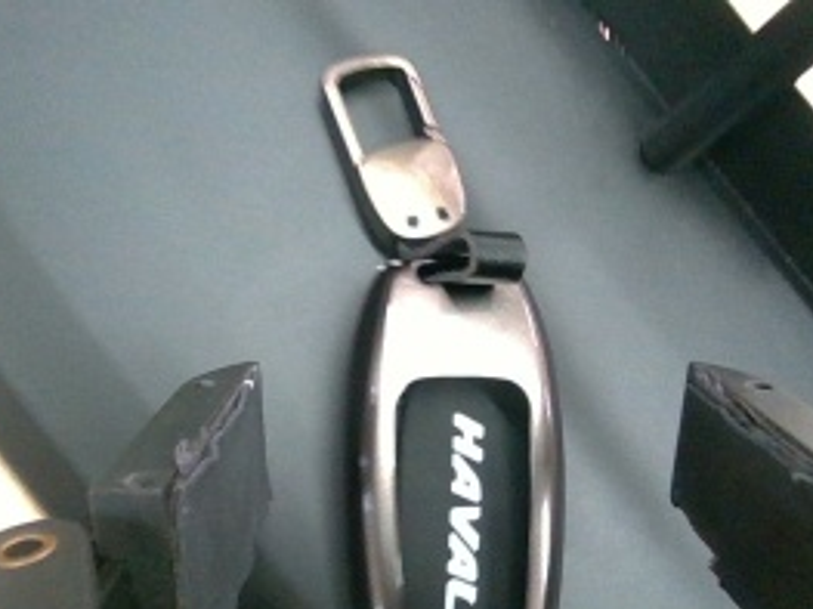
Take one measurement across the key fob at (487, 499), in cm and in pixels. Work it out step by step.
Actual size ≈ 3.2 cm
Endpoints: (363, 499), (561, 499)
Size in pixels = 561 - 363 = 198 px
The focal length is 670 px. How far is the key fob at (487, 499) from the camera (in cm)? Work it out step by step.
Depth = focal length * actual size / size in pixels = 670 * 3.2 / 198 = 10.8 cm
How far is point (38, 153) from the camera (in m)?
0.135
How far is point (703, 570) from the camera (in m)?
0.146
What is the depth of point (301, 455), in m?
0.135
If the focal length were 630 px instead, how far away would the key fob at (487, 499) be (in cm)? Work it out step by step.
Depth = focal length * actual size / size in pixels = 630 * 3.2 / 198 = 10.2 cm
